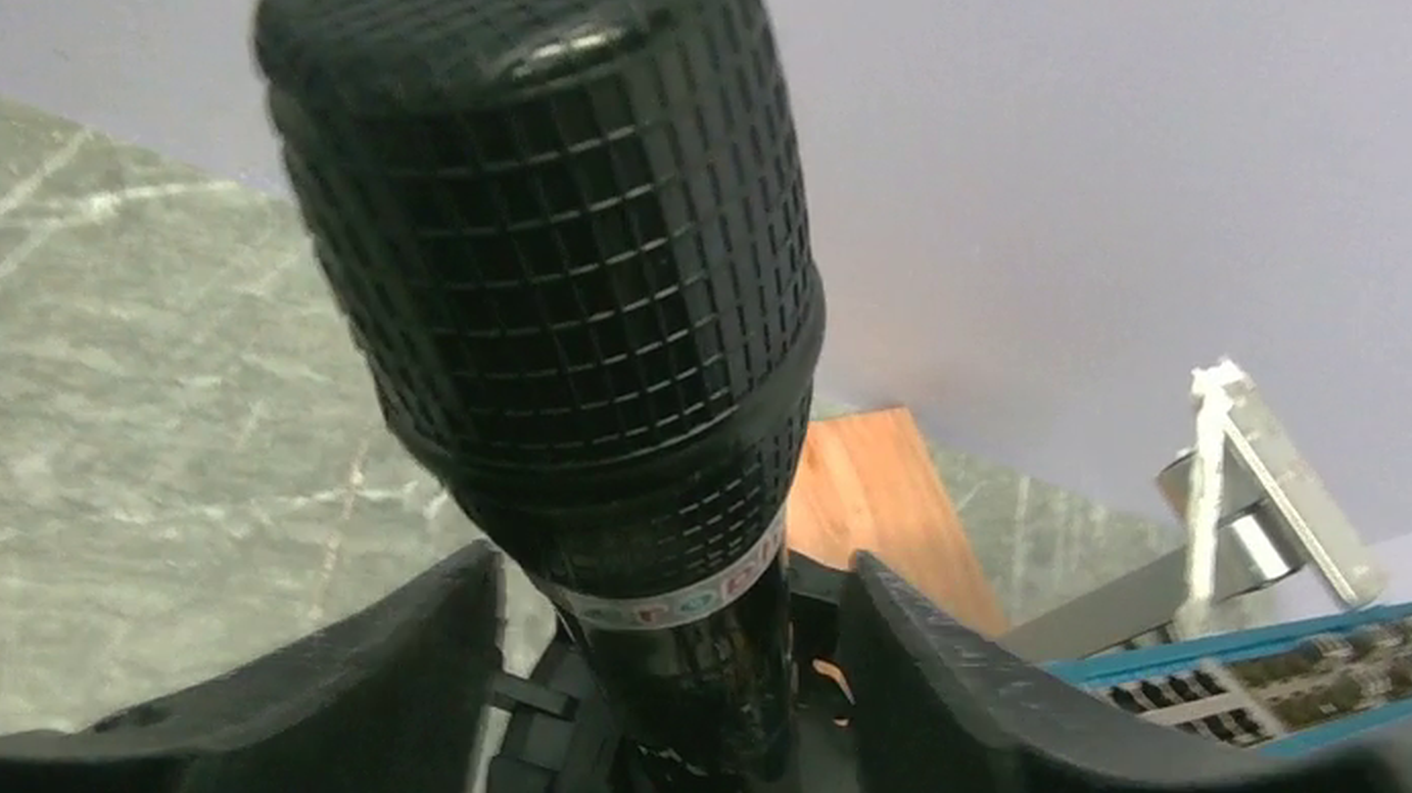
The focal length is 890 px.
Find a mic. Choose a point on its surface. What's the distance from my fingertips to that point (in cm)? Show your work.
Where the fingertips would meet: pixel (670, 563), depth ≈ 14.9 cm
Mic: pixel (532, 115), depth ≈ 5.7 cm
Forward = object depth - fingertip depth = 5.7 - 14.9 = -9.2 cm
Right of the fingertips ≈ -0.5 cm
Down from the fingertips ≈ -4.0 cm
Total distance = sqrt(forward^2 + right^2 + down^2) = sqrt((-9.2)^2 + (-0.5)^2 + (-4.0)^2) = 10.0 cm
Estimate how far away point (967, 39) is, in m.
0.395
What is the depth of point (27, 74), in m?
0.419
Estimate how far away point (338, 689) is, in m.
0.085
